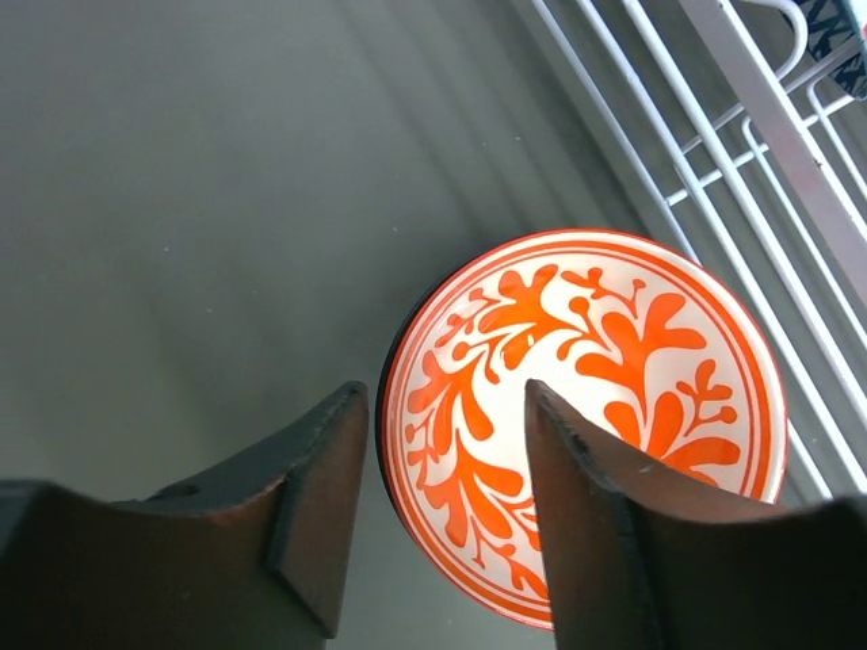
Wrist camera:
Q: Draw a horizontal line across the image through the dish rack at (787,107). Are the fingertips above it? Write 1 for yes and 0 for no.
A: 0
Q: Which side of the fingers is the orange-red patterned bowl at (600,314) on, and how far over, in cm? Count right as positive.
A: 5.1
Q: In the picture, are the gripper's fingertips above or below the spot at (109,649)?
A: above
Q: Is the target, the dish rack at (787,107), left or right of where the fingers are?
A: right
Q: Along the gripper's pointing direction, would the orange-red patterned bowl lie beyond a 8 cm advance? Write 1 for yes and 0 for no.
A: 0
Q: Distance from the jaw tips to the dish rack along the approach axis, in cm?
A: 2.5
